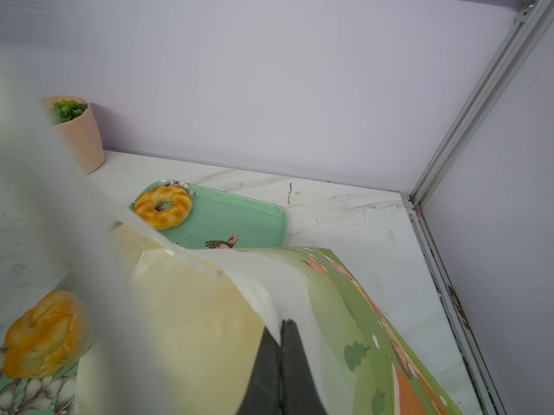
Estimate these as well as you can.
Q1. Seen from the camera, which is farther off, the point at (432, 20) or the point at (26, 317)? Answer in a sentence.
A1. Looking at the point at (432, 20) and the point at (26, 317), the one further back is the point at (432, 20).

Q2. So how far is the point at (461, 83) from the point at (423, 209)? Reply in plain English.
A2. Straight-line distance, the point at (461, 83) to the point at (423, 209): 0.278 m.

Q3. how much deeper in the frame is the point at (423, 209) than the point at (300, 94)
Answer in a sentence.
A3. Compared with the point at (300, 94), the point at (423, 209) is farther from the lens by 0.116 m.

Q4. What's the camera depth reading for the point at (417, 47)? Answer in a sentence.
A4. The point at (417, 47) sits 0.403 m from the camera.

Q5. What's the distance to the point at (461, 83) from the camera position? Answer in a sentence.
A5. The point at (461, 83) sits 0.432 m from the camera.

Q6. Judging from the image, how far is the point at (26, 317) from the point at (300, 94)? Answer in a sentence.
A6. The Euclidean distance from the point at (26, 317) to the point at (300, 94) measures 0.529 m.

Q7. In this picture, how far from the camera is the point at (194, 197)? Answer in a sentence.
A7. In this image, the depth of the point at (194, 197) is roughly 0.502 m.

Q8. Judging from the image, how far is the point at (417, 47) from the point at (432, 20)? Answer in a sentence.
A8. Measured point to point, the point at (417, 47) and the point at (432, 20) are 0.038 m apart.

